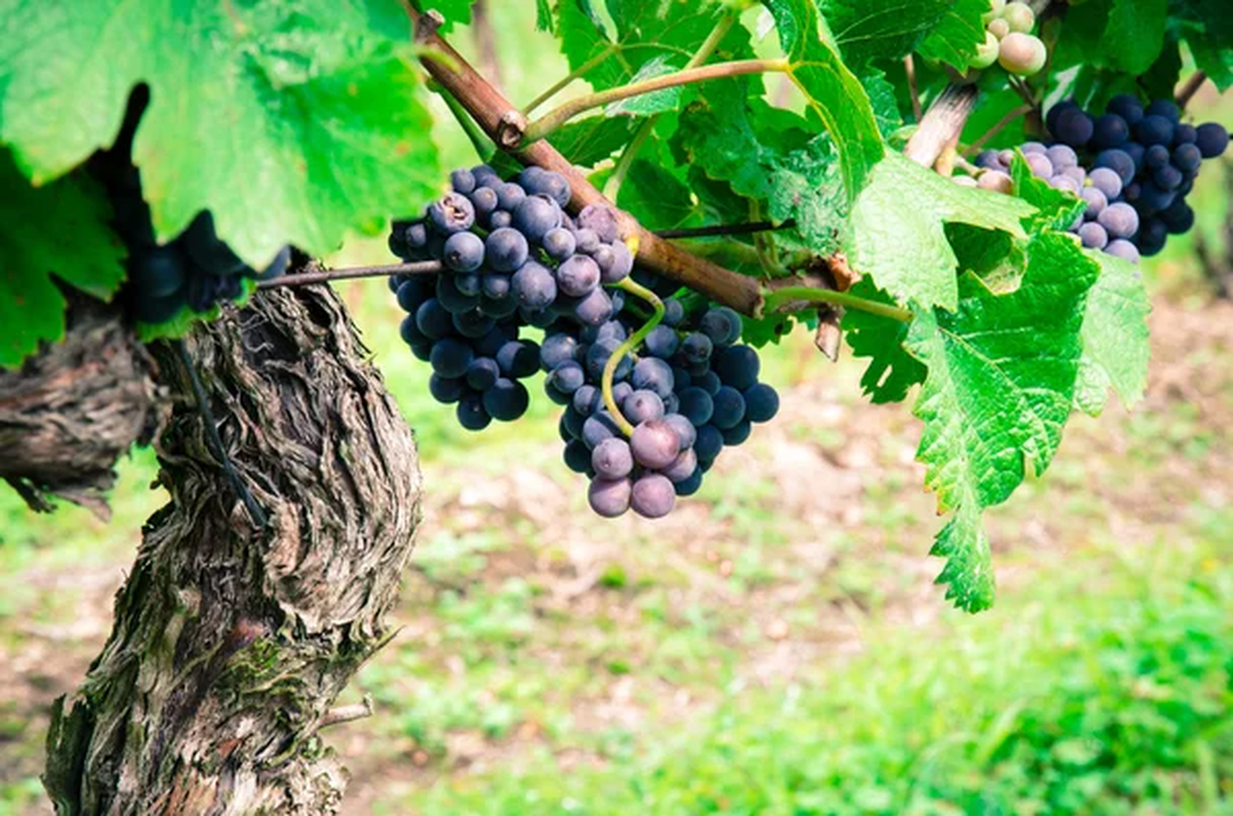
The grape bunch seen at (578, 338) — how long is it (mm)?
~139 mm
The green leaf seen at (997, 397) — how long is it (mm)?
~140 mm
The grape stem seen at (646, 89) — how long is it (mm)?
~89 mm
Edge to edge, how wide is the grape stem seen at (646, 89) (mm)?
~4 mm
